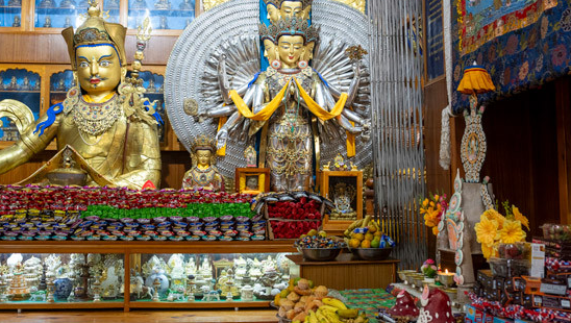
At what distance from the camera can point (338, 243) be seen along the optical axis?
349 centimetres

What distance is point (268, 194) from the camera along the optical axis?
4.29 metres

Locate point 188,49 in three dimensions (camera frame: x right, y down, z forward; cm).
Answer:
(-96, -110, 577)

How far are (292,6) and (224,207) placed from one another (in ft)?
7.88

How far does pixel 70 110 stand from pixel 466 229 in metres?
4.11

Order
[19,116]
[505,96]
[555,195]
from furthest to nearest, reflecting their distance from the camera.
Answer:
[19,116] → [555,195] → [505,96]

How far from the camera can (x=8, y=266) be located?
4.02m

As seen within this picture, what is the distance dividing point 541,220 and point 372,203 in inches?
63.0

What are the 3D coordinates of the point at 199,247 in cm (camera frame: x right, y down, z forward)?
(-58, 58, 401)

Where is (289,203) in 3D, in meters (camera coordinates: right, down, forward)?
(0.02, 0.29, 4.17)

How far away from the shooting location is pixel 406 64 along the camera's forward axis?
426 cm

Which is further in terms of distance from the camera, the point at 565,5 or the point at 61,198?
the point at 61,198

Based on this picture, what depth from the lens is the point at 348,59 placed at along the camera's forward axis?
5.91 meters

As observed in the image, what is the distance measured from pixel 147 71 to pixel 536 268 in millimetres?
4910

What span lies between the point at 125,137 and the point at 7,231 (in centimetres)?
172

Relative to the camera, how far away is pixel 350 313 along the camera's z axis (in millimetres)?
2409

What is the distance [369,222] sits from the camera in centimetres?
373

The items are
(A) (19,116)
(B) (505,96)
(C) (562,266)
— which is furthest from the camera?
(A) (19,116)

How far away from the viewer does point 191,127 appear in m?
5.67

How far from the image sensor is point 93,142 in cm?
543

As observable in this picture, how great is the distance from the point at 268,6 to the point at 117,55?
5.03 feet

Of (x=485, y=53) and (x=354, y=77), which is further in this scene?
(x=354, y=77)

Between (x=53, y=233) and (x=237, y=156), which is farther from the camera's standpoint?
(x=237, y=156)
